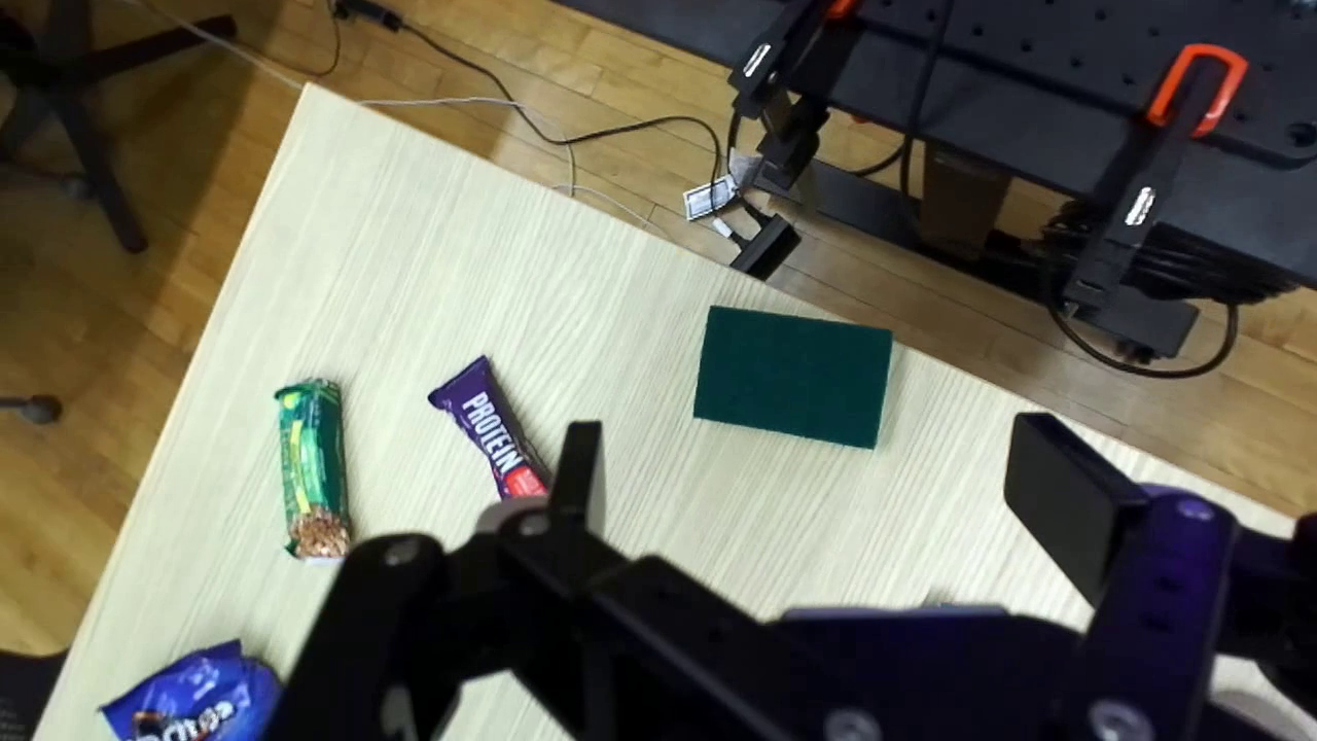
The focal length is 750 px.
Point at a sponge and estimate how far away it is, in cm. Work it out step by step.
Position in the image: (793, 378)
Opposite edges: (700, 359), (888, 392)
Apparent size = √((888 - 700)² + (392 - 359)²) = 191 px
True size ≈ 11.1 cm
Depth = focal length · true size / apparent size = 750 · 11.1 / 191 = 43.6 cm
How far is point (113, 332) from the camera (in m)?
1.687
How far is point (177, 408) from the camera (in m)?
0.611
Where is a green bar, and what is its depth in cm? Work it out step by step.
Position in the image: (311, 469)
Opposite edges: (306, 380), (320, 560)
Apparent size = √((320 - 306)² + (560 - 380)²) = 181 px
True size ≈ 12.9 cm
Depth = focal length · true size / apparent size = 750 · 12.9 / 181 = 53.5 cm
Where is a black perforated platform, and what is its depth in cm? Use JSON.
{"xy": [1030, 112], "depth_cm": 39.1}
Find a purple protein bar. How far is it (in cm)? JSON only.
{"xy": [492, 427], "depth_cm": 48.9}
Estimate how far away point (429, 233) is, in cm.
54.6
